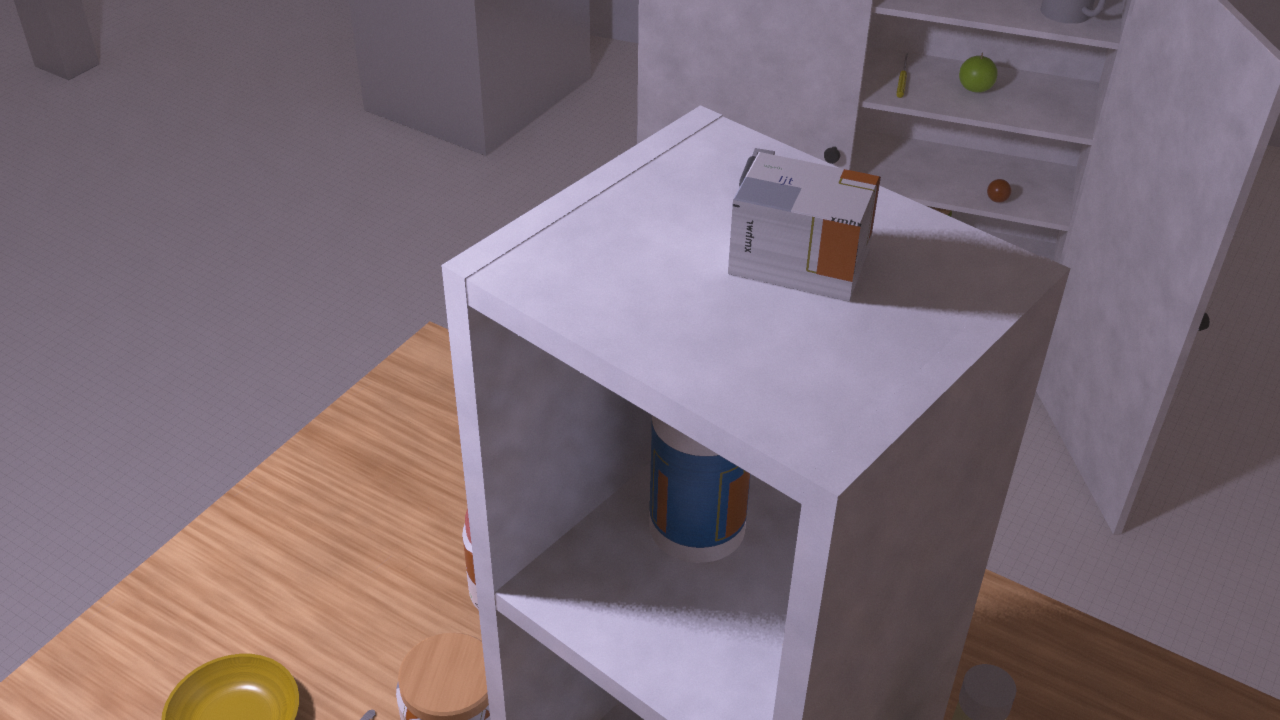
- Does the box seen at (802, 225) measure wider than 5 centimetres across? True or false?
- True
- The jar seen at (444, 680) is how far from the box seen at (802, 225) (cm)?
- 51.4 centimetres
